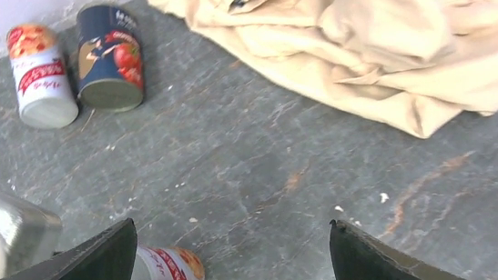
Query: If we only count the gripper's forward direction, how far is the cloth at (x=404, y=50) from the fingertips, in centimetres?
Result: ~20.2 cm
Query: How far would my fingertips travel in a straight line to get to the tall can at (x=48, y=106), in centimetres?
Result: ~37.9 cm
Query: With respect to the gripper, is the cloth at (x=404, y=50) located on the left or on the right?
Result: right
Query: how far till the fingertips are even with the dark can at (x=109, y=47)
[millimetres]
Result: ~302 mm
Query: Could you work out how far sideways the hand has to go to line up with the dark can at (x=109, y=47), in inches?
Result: left: 5.6 in
